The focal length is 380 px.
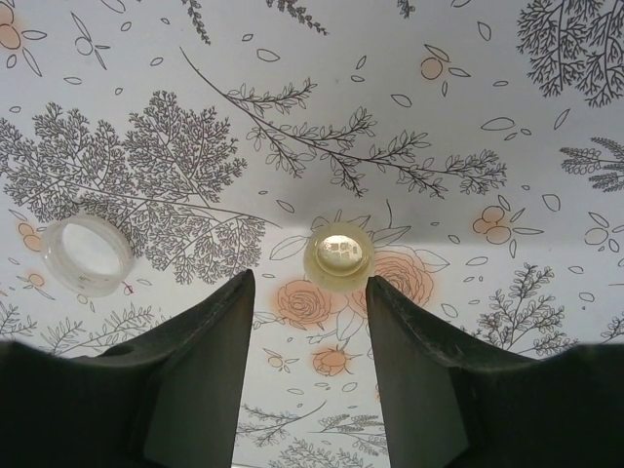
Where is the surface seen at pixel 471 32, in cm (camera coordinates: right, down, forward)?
(5.3, -6.7, 12.7)

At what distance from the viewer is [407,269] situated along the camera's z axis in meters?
0.17

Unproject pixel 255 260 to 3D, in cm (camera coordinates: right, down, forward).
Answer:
(-2.7, 1.3, 18.0)

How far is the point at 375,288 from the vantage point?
0.414ft

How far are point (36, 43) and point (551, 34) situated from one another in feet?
0.62

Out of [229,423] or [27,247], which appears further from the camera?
[27,247]

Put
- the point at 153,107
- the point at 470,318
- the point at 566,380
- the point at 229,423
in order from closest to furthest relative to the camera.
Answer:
the point at 566,380, the point at 229,423, the point at 153,107, the point at 470,318

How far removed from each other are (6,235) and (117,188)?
0.07m

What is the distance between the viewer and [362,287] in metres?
0.18

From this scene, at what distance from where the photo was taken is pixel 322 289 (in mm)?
181

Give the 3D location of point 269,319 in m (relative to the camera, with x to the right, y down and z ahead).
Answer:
(-0.022, 0.044, 0.195)

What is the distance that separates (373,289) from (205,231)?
0.287ft

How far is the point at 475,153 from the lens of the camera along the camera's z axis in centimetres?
14.4

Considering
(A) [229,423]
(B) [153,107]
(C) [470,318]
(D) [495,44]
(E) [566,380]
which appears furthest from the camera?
(C) [470,318]

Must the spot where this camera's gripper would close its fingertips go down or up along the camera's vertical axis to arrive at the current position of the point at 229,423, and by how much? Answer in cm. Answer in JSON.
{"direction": "down", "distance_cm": 3.5}

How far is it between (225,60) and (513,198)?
0.12 meters

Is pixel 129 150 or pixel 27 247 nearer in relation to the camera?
pixel 129 150

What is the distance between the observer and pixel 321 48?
5.35 inches

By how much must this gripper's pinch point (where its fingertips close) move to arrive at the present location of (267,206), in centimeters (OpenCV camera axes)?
(-1.8, -3.1, 1.7)

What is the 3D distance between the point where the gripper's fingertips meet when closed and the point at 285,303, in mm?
44

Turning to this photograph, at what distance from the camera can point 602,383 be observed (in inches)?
1.30

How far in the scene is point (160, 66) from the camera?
147 millimetres

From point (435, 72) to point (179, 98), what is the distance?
0.10 metres

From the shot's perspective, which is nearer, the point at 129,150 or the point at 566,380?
the point at 566,380

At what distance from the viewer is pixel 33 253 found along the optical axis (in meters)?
0.20

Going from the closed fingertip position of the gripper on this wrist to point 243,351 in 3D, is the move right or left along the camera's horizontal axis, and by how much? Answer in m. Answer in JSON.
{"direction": "left", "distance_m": 0.021}
